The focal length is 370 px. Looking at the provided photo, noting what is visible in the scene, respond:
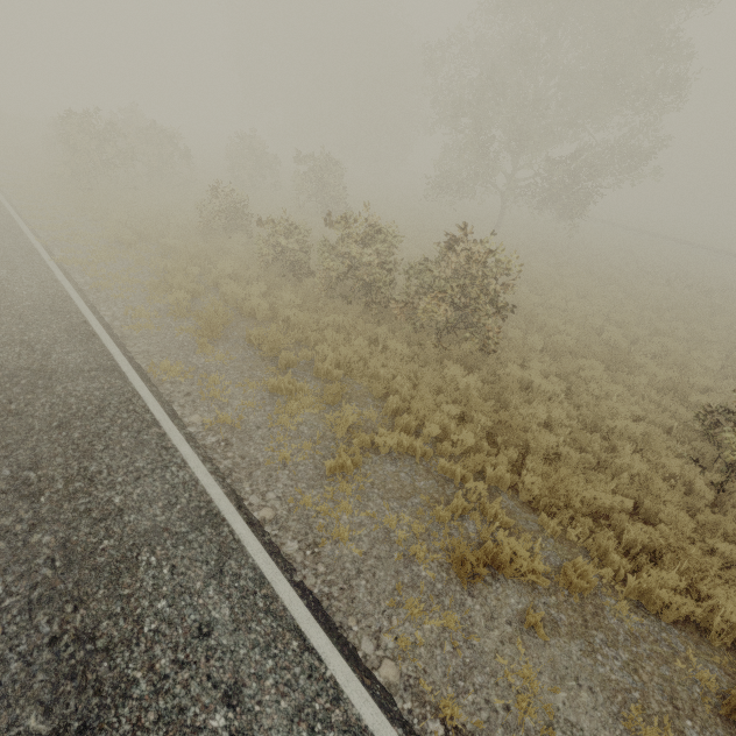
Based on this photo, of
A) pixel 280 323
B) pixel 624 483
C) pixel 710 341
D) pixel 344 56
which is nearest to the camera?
pixel 624 483

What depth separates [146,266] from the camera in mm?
11859

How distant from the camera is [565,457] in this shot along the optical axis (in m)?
7.40

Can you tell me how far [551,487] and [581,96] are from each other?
26.2 m

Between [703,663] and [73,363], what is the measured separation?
34.1 feet

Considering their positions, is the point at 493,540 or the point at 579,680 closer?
the point at 579,680

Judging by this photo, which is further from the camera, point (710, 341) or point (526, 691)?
point (710, 341)

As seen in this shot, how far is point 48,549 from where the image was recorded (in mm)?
4105

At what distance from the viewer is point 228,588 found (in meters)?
4.10

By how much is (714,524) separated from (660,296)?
14.4 metres

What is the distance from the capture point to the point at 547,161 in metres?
19.8

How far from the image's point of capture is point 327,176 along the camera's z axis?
19625mm

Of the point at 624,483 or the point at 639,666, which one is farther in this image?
the point at 624,483

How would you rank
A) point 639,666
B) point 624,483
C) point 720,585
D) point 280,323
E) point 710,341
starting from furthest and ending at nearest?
1. point 710,341
2. point 280,323
3. point 624,483
4. point 720,585
5. point 639,666

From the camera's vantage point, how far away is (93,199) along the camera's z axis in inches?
616

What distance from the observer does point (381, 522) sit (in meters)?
5.31

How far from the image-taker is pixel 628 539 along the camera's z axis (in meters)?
5.70

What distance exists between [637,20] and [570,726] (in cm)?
2774

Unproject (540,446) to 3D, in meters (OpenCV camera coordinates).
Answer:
(3.24, 1.47, 6.98)

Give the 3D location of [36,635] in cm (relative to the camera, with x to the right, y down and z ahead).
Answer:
(-307, 248, 346)

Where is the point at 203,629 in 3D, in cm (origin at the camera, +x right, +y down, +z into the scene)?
(-165, 262, 373)
